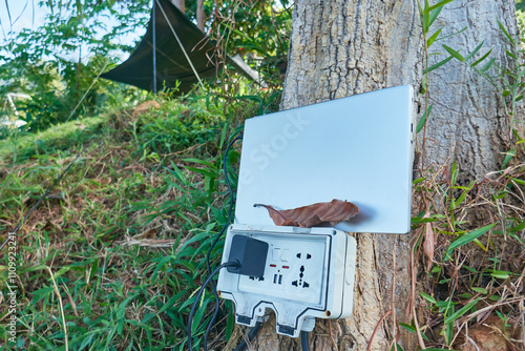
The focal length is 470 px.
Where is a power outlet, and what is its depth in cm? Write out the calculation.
Location: (294, 276)
Opposite edges: (218, 289), (354, 267)
Size in pixels = sqrt((354 - 218)^2 + (289 - 267)^2) = 138 px
True size: about 19.0 cm
Distance = focal length * true size / size in pixels = 470 * 19.0 / 138 = 64.7 cm
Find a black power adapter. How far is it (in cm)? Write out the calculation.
Location: (248, 255)
Opposite edges: (238, 235), (257, 276)
Size in pixels = sqrt((257 - 238)^2 + (276 - 235)^2) = 45 px
True size: about 6.5 cm
Distance = focal length * true size / size in pixels = 470 * 6.5 / 45 = 67.9 cm
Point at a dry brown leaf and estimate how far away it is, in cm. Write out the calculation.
Location: (313, 213)
Opposite edges: (254, 206), (358, 210)
Size in pixels = sqrt((358 - 254)^2 + (210 - 206)^2) = 104 px
True size: about 14.8 cm
Distance = focal length * true size / size in pixels = 470 * 14.8 / 104 = 66.9 cm
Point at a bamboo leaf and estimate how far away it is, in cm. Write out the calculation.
Location: (468, 239)
Opposite edges: (445, 253), (495, 223)
Size in pixels = sqrt((495 - 445)^2 + (253 - 223)^2) = 58 px
True size: about 8.9 cm
Distance = focal length * true size / size in pixels = 470 * 8.9 / 58 = 72.1 cm
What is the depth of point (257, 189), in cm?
77.3
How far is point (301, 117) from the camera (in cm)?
74.8
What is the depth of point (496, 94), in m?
0.954
